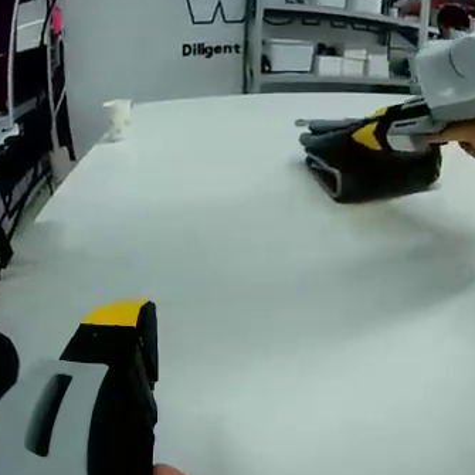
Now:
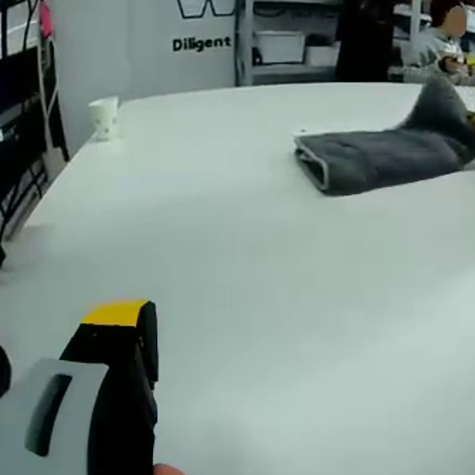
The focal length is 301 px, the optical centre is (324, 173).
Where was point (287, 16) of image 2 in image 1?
[296, 25]
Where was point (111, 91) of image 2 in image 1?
[120, 94]
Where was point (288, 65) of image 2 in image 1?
[297, 74]
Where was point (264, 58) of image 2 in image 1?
[273, 66]
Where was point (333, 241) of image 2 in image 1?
[341, 247]
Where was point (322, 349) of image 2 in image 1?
[330, 349]
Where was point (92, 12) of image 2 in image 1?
[103, 13]
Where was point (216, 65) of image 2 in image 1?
[224, 72]
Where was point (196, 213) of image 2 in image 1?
[207, 216]
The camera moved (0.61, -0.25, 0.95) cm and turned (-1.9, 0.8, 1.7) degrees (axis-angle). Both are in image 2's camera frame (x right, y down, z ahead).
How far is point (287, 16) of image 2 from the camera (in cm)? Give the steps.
Same point in image 1: (296, 25)
Lens distortion: too large to triangulate
Estimated depth ≈ 251.6 cm
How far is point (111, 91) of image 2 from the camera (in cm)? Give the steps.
Same point in image 1: (120, 94)
Lens distortion: too large to triangulate
Estimated depth ≈ 203.1 cm
